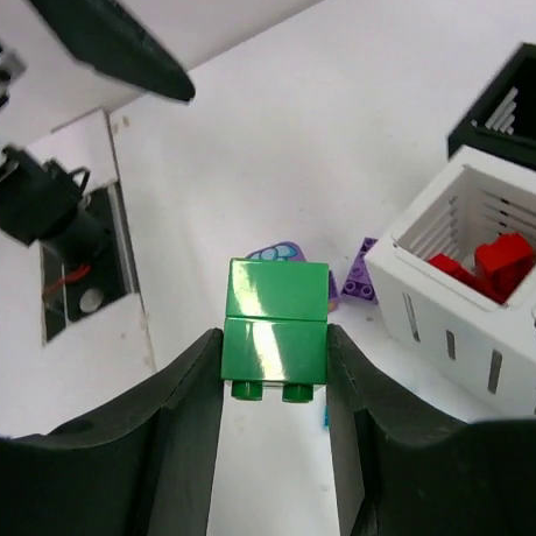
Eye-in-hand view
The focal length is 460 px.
In this photo, of the white container at pixel (512, 353) and the green brick at pixel (265, 289), the one closer to the camera is the green brick.
From one end to the other, the green brick at pixel (265, 289) is roughly 3.1 cm.
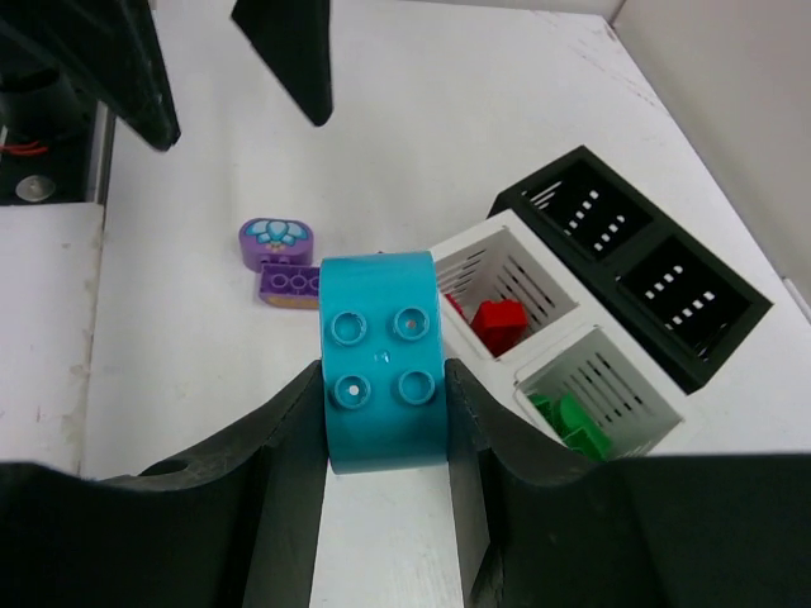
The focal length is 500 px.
In this photo, of the white container at pixel (624, 383) and the teal lego at pixel (378, 300), the one closer to the camera is the teal lego.
From one end to the other, the teal lego at pixel (378, 300) is roughly 5.9 cm.
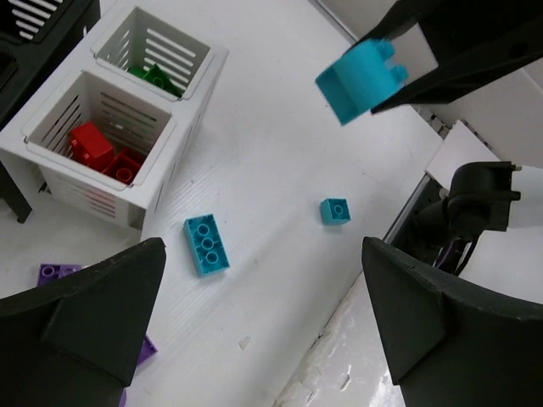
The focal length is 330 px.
In this photo, of the white container at pixel (140, 118) and the small teal brick at pixel (209, 258), the one closer to the camera is the white container.
From one end to the other, the small teal brick at pixel (209, 258) is roughly 6.4 cm.
